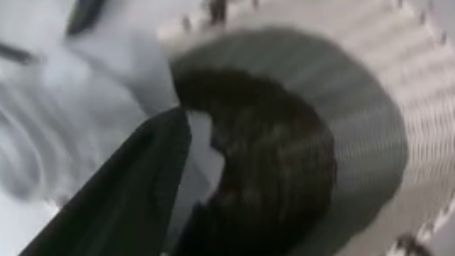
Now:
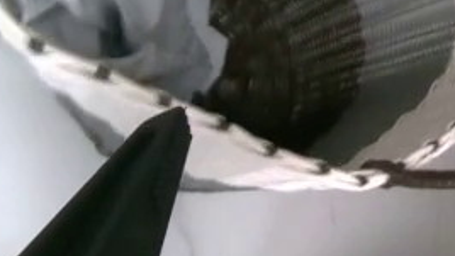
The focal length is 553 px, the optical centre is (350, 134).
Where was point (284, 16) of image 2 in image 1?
[273, 134]
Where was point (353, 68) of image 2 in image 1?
[328, 184]
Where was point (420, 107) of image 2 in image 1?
[367, 230]
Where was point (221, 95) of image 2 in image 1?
[218, 206]
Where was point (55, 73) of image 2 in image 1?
hidden
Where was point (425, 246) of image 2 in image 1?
out of view
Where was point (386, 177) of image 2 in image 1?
out of view
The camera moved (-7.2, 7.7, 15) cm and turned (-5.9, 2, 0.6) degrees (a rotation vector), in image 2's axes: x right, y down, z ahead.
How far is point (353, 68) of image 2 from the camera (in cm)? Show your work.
Match in image 1: (328, 184)
Lens distortion: small
With the camera's turn undone = (328, 184) rotated by (5.9, -2, -0.6) degrees = (309, 127)
Disparity in y = 127 - 68 = 59 px
Pixels from centre = 127 - 134 = -7 px
Depth = (focal length * move down - pixels from centre * move ahead) / disparity = (553 * 7.7 - (-7) * 15) / 59 = (4258.1 - (-105)) / 59 = 4363.1 / 59 = 74.0 cm
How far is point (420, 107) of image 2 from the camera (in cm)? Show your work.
Match in image 1: (367, 230)
Lens distortion: small
With the camera's turn undone = (367, 230) rotated by (5.9, -2, -0.6) degrees = (348, 172)
Disparity in x = 348 - 420 = -72 px
Pixels from centre = 348 - 350 = -2 px
Depth = (focal length * move right - pixels from centre * move ahead) / disparity = (553 * (-7.2) - (-2) * 15) / (-72) = (-3981.6 - (-30)) / (-72) = -3951.6 / (-72) = 54.9 cm
